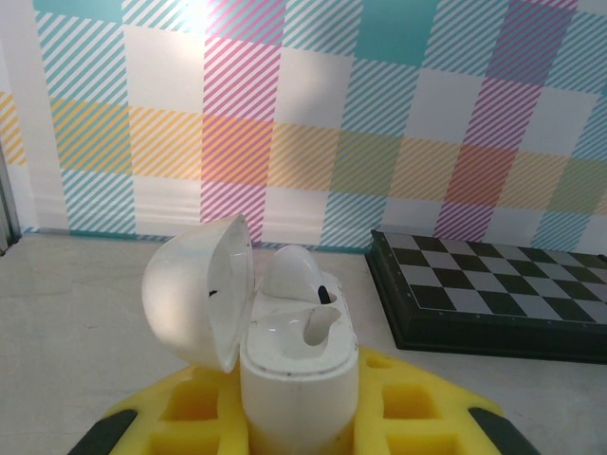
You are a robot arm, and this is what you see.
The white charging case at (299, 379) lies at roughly 5.4 cm from the camera.
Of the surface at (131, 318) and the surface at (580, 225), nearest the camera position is the surface at (131, 318).
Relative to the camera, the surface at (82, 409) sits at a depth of 27.5 cm.
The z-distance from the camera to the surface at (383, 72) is 46.0 cm.
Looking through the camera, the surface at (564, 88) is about 49.5 cm away.
